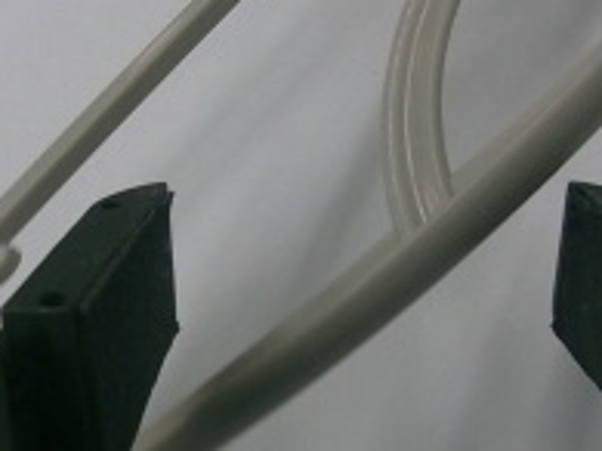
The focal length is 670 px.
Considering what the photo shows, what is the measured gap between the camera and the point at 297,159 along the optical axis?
8.55 inches

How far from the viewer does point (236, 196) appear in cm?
22.1

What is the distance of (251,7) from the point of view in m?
0.260

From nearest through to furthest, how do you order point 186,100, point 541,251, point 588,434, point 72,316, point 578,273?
point 72,316 → point 578,273 → point 588,434 → point 541,251 → point 186,100

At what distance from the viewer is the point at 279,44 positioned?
0.244 meters

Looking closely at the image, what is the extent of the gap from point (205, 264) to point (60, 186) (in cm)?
7.1

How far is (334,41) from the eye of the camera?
0.766 feet

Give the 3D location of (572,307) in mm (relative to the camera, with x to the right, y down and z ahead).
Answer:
(40, 12, 99)

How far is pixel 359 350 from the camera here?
17.9cm

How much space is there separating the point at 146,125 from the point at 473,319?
0.477 feet

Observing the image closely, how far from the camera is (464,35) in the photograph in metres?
0.212

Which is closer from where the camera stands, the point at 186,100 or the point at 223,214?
the point at 223,214

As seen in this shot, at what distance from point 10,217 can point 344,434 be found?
141 mm

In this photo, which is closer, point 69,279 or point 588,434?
point 69,279

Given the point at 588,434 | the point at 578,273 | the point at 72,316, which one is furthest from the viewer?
the point at 588,434

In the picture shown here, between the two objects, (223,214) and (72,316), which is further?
(223,214)

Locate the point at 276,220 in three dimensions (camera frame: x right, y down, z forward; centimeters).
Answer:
(-0.8, -0.2, 20.9)

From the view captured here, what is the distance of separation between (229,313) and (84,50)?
0.157 metres

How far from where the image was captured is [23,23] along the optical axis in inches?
12.75

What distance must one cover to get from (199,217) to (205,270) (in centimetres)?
2.0

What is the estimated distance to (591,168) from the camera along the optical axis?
176mm

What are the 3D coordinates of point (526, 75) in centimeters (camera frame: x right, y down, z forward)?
(6.7, -4.5, 19.6)

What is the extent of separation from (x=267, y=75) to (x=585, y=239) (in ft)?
0.540
